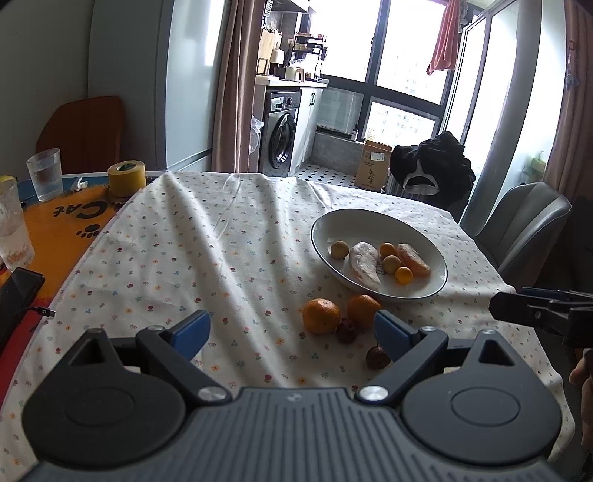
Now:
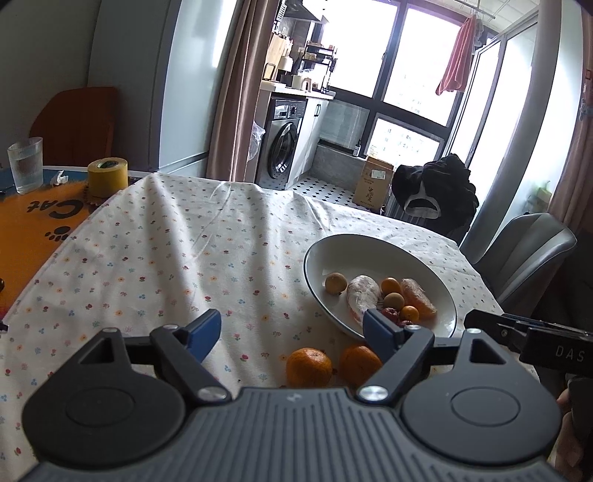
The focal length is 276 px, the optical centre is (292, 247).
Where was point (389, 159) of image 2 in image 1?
[387, 141]
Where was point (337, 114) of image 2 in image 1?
[332, 100]
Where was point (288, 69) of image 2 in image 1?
[280, 61]
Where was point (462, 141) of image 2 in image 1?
[456, 118]
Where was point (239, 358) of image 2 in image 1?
[263, 313]
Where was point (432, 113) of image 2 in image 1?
[425, 92]
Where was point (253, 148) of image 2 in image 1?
[253, 141]
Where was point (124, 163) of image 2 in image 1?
[141, 165]
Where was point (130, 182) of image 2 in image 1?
[148, 181]
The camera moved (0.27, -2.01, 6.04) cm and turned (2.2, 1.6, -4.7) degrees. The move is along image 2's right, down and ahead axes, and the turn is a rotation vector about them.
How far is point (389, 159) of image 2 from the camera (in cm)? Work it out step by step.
Same point in image 1: (387, 141)
Lens distortion: too large to triangulate
Depth by eye ≈ 270.3 cm
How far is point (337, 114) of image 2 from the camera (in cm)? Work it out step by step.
Same point in image 1: (332, 100)
Lens distortion: too large to triangulate
Depth by eye ≈ 267.6 cm
